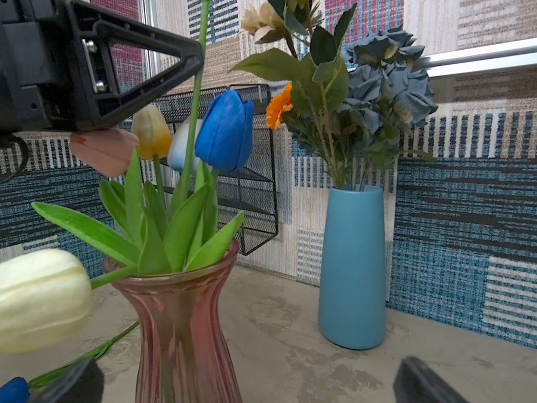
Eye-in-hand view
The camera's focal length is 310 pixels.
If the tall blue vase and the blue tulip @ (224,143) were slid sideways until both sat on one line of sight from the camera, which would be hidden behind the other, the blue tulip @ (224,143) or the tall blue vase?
the tall blue vase
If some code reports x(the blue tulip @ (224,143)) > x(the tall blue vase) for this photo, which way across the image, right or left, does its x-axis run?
left
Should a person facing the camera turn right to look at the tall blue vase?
no
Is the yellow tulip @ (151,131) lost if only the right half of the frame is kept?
yes
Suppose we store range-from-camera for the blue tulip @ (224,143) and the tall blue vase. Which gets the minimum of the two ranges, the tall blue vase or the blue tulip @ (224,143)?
the blue tulip
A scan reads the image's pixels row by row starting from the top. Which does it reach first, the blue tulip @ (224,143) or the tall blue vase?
the blue tulip
